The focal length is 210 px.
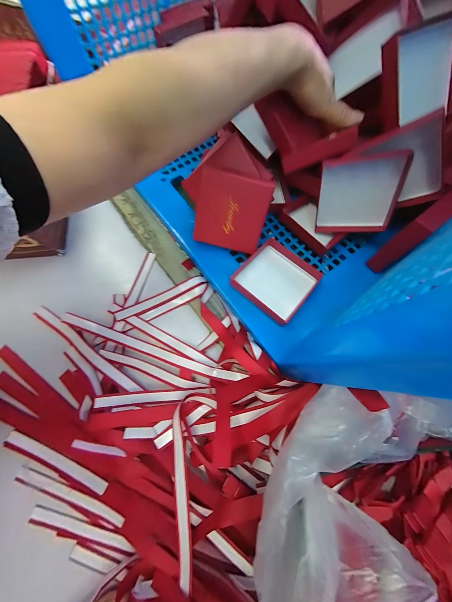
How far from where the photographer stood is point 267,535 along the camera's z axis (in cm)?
13.9

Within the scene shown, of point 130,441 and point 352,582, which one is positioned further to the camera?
point 130,441

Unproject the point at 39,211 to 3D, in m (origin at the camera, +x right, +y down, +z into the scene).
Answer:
(-0.133, -0.065, 0.147)

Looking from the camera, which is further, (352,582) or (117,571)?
(117,571)

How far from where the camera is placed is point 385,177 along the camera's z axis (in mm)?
252

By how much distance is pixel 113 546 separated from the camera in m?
0.213

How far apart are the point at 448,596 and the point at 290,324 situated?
0.268 metres

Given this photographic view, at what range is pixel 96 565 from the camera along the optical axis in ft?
0.685

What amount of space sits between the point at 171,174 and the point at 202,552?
49.3 centimetres

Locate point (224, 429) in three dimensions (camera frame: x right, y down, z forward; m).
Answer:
(-0.001, 0.142, 0.227)

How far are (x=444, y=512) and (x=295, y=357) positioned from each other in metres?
0.187

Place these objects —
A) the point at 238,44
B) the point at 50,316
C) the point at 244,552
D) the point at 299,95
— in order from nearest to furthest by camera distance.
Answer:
1. the point at 238,44
2. the point at 244,552
3. the point at 299,95
4. the point at 50,316

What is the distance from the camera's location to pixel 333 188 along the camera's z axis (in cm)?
27.9

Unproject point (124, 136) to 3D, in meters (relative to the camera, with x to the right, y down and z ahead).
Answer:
(-0.073, -0.119, 0.149)

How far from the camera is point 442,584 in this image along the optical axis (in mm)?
184

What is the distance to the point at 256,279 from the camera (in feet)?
0.934

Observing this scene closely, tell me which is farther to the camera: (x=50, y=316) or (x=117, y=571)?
(x=50, y=316)

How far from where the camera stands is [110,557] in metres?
0.211

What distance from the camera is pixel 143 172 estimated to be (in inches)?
7.07

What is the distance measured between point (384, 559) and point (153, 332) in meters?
0.272

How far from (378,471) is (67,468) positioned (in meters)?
0.328

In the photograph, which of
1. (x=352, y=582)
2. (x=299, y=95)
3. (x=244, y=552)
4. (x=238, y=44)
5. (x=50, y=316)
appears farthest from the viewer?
(x=50, y=316)

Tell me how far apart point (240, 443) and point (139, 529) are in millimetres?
139
